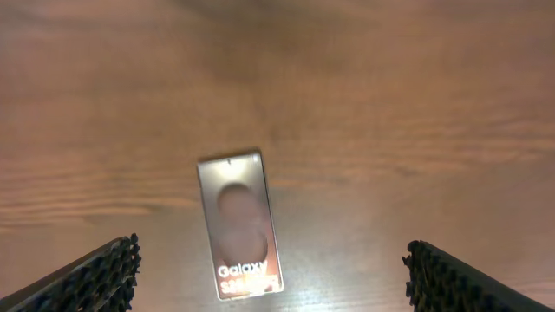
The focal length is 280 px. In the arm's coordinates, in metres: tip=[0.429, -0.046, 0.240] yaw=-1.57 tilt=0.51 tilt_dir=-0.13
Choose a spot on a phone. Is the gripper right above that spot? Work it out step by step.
Phone: pixel (231, 177)
Where the gripper would land: (263, 194)
Error right in the picture ≈ -0.037 m
Error up in the picture ≈ 0.020 m
Picture right, in the arm's axes = (cos(yaw), sin(yaw)) = (cos(-1.57), sin(-1.57)) = (0.001, -1.000)
Picture up, in the arm's axes = (-sin(yaw), cos(yaw)) = (1.000, 0.001)
Move = error right * picture right + error up * picture up = -0.037 * (0.001, -1.000) + 0.020 * (1.000, 0.001) = (0.020, 0.037) m
Target = tip + move = (0.429, -0.046) + (0.020, 0.037) = (0.449, -0.009) m
Length of the move = sqrt(0.020^2 + 0.037^2) = 0.042 m
Lined up (within 0.02 m)? 0.042 >= 0.02, so no
